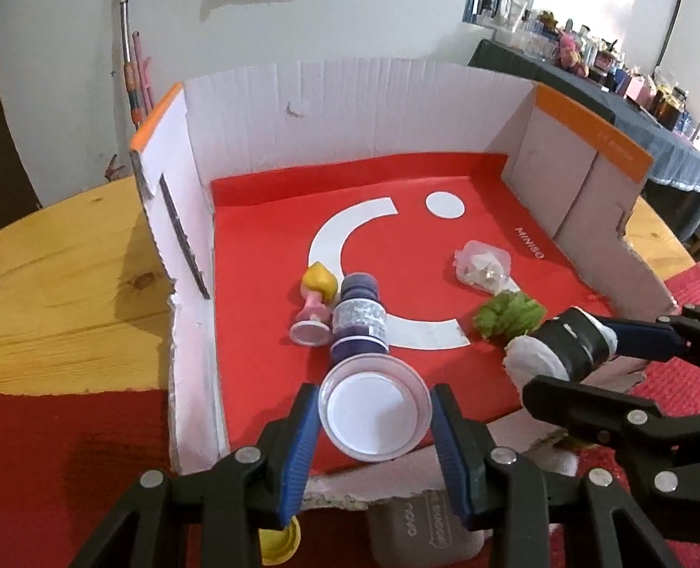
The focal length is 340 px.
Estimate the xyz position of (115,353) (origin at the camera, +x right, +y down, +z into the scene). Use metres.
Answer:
(-0.150, 0.040, 0.172)

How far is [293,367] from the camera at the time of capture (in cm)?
16.7

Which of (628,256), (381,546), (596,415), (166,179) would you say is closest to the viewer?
(596,415)

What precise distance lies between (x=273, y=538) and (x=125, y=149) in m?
1.337

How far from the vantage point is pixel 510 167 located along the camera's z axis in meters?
0.282

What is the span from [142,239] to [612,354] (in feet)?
1.063

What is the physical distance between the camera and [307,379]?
16.2 cm

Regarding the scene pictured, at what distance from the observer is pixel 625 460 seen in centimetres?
6.3

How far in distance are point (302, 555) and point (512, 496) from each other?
0.106m

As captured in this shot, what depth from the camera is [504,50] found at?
2.844ft

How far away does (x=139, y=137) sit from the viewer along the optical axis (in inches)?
3.99

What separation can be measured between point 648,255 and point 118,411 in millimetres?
490

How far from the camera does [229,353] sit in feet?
0.557

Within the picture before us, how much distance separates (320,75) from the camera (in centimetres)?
19.7

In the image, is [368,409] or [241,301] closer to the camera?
[368,409]

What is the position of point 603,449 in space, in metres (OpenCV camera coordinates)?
(0.148, 0.095, 0.136)

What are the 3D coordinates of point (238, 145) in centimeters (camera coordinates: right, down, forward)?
(-7.9, -9.9, 21.4)

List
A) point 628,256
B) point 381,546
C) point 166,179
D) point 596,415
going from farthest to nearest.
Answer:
point 628,256 > point 166,179 > point 381,546 > point 596,415

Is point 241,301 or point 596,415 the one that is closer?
point 596,415

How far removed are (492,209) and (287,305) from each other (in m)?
0.188

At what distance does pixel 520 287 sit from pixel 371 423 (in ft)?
0.497

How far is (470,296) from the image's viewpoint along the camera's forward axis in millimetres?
203

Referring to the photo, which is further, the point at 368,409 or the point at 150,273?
the point at 150,273
